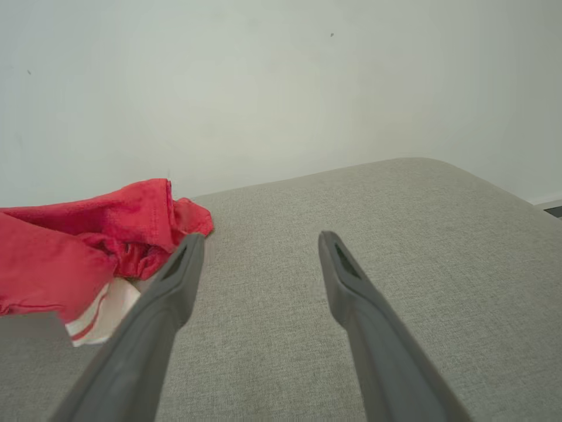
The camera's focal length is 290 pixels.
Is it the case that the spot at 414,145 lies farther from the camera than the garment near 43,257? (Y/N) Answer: Y
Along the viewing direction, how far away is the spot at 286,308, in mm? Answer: 227 millimetres
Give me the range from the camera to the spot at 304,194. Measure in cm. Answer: 40.7 centimetres
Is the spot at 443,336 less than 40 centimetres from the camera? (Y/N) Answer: Y
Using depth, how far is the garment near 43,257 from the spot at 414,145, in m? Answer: 0.688 metres
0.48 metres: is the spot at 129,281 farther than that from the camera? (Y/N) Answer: N
